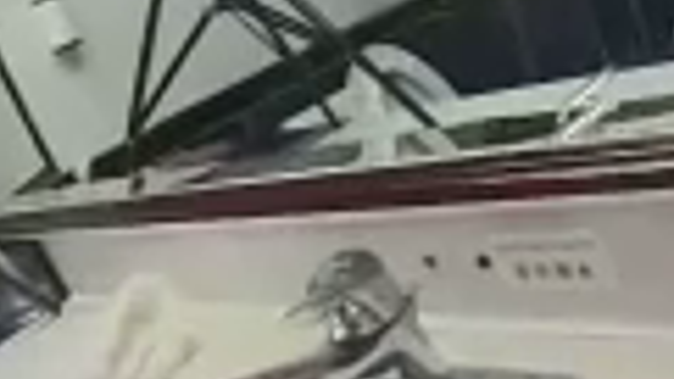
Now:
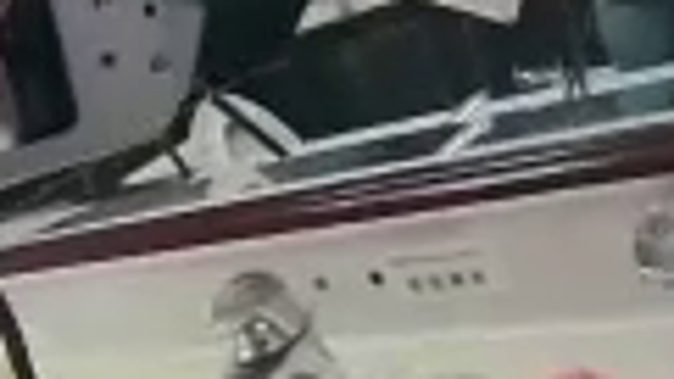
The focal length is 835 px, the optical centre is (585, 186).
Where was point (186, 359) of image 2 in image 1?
[293, 328]
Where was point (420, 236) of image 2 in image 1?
[529, 223]
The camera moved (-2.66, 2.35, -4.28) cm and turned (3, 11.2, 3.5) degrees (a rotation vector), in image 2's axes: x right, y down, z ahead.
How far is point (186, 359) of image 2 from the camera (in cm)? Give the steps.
In image 1: (293, 328)
Lens distortion: too large to triangulate
Depth by eye ≈ 69.7 cm
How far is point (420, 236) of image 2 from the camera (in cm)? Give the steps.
In image 1: (529, 223)
Lens distortion: small
Without the rotation = (529, 223) rotated by (-3, -11.2, -3.5) degrees = (364, 278)
Shift in x = 364 - 420 = -56 px
Pixels from centre = 364 - 585 = -221 px
Depth = (focal length × move right - pixels from centre × move ahead) / shift = (835 × (-2.66) - (-221) × (-4.28)) / (-56) = (-2221.1 - 945.88) / (-56) = -3166.98 / (-56) = 56.6 cm
